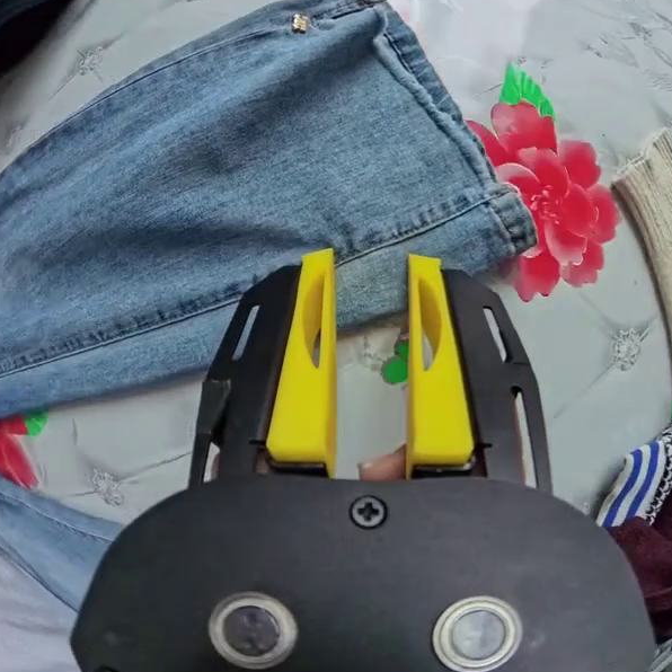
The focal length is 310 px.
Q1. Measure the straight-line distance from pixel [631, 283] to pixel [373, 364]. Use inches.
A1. 8.1 in.

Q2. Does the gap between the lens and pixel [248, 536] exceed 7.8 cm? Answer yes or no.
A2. No.

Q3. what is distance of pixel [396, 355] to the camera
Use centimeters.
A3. 18.4 cm.

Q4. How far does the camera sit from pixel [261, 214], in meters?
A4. 0.164 m.

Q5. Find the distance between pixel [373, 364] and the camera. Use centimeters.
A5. 18.6 cm.

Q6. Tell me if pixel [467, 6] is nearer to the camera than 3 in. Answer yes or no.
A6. No.

